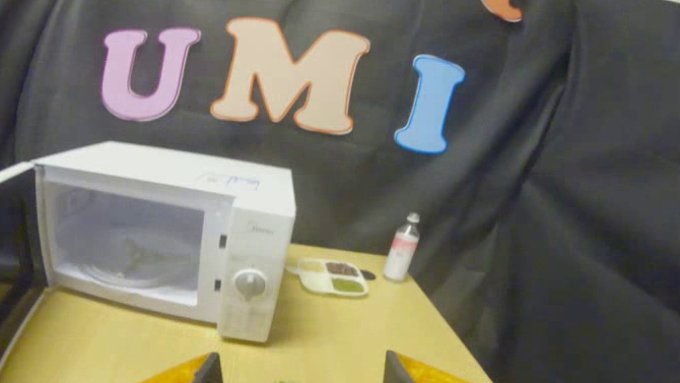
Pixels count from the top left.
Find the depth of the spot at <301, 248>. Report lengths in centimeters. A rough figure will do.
It's about 90 cm away.
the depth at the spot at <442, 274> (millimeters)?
I'd say 1037 mm.
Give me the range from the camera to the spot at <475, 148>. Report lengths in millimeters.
About 904 mm from the camera.
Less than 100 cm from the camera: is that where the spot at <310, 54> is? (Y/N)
Y
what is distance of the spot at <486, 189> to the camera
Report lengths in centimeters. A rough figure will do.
Close to 97 cm.
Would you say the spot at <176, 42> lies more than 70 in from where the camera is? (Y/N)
N
